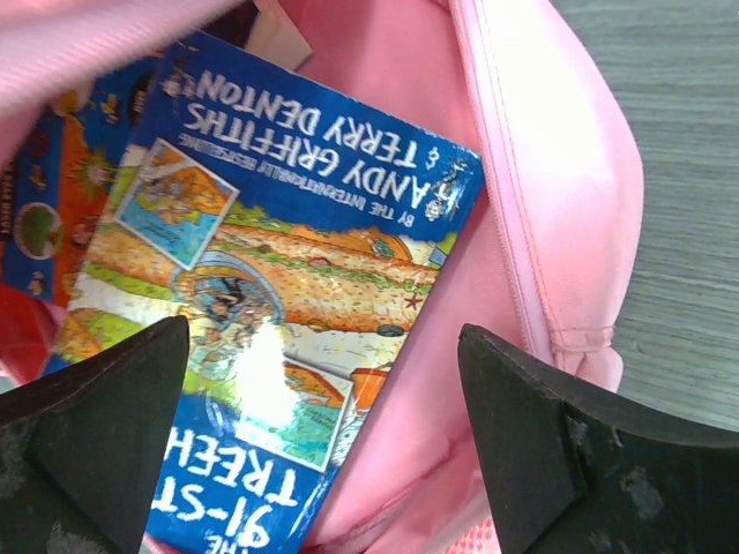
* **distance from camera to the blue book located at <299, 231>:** 18.0 cm.
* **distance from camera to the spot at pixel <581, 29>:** 22.3 cm.
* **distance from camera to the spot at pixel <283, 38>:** 23.4 cm.
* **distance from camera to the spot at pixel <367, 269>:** 18.4 cm.
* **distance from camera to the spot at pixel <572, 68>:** 16.9 cm.
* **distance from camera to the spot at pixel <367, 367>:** 19.0 cm.
